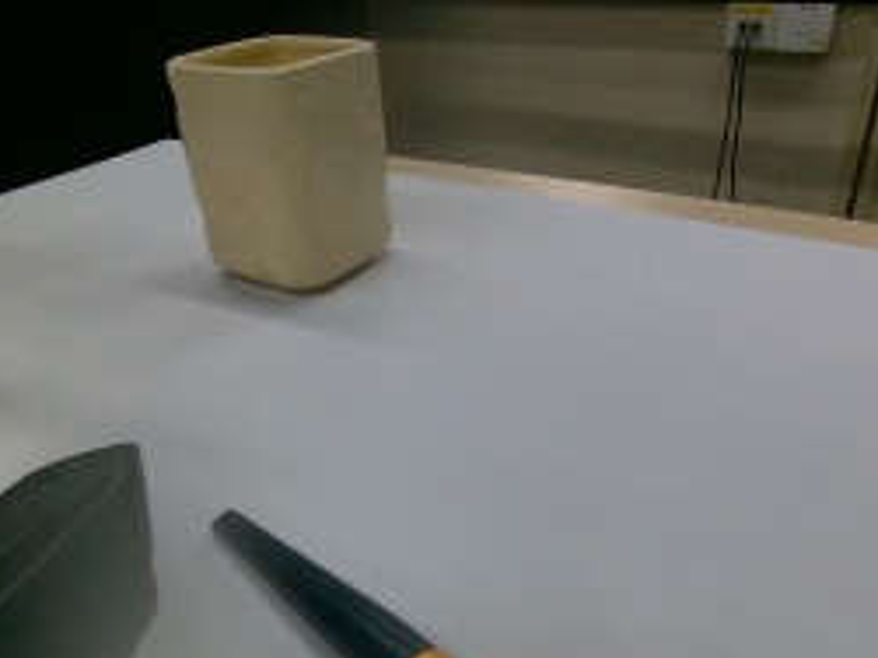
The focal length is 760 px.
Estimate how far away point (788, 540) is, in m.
0.23
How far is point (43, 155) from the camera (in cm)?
92.0
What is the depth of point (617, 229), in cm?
43.9
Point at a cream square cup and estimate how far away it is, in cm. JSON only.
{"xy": [278, 103], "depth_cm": 33.1}
